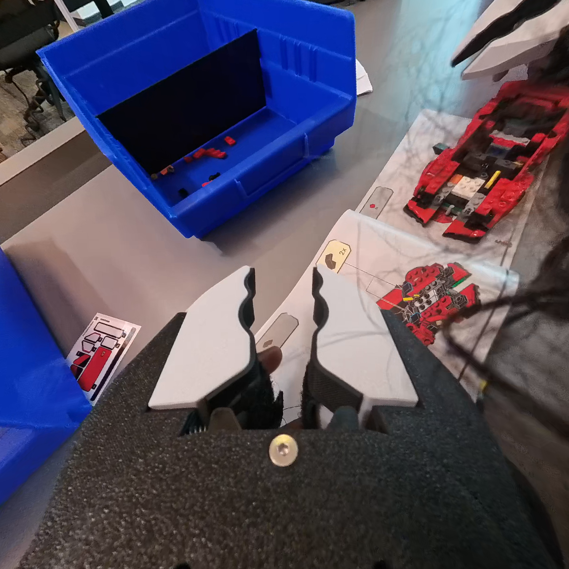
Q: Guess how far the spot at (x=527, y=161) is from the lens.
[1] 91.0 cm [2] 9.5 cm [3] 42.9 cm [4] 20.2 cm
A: 4
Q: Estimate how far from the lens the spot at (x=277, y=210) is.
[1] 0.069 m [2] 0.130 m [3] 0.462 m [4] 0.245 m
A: 4
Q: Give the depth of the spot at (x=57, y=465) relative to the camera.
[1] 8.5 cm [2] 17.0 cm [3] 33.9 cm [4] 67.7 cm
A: 2
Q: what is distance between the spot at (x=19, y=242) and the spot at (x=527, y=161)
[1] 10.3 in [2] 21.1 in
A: 2
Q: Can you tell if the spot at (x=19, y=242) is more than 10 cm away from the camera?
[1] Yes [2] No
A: 1
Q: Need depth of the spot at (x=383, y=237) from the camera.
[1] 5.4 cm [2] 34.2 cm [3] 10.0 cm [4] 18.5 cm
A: 4
